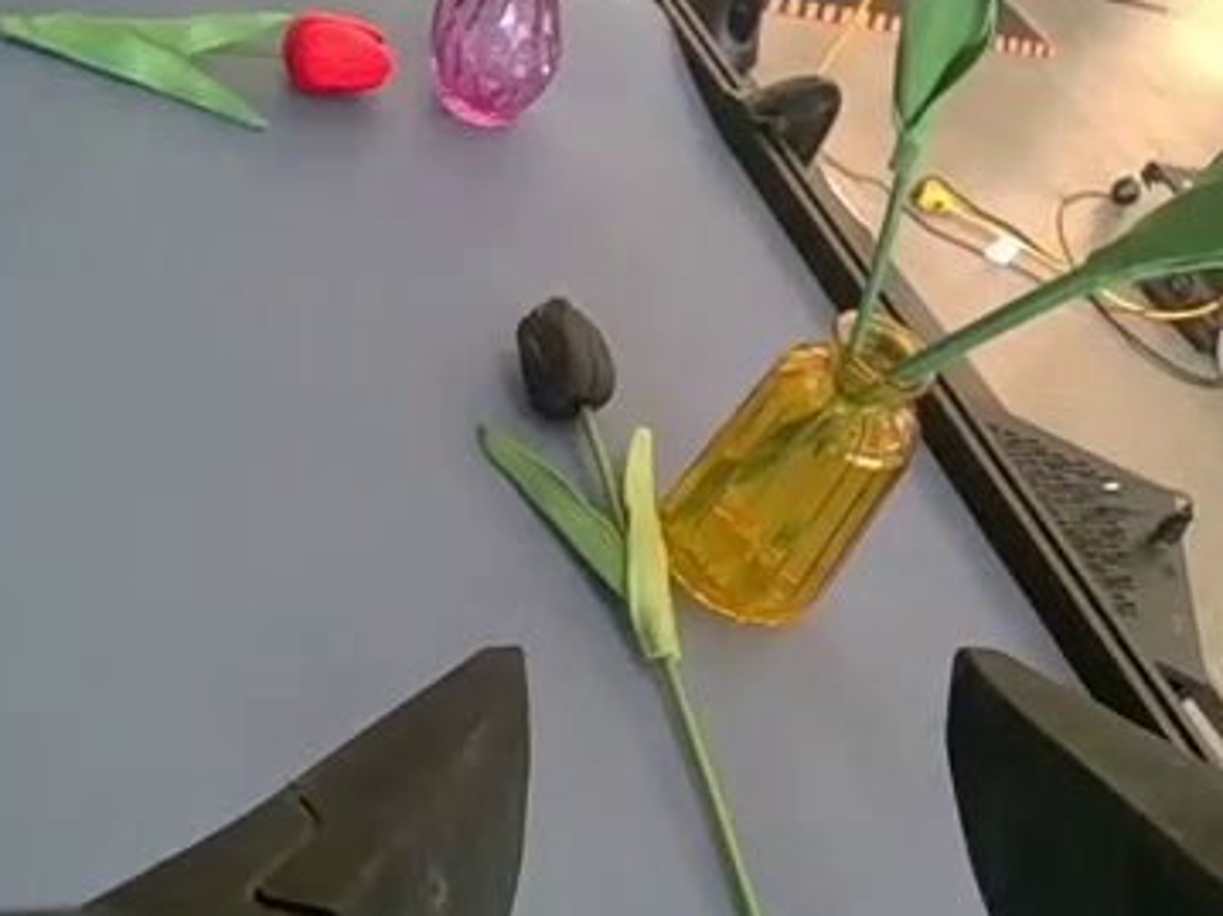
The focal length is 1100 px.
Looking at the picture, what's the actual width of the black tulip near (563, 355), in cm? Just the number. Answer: 3.4
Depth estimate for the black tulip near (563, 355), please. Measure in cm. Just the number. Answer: 41.0
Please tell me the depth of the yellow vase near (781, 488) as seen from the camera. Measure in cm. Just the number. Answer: 36.8
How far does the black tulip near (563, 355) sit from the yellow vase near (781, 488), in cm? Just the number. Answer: 10.0
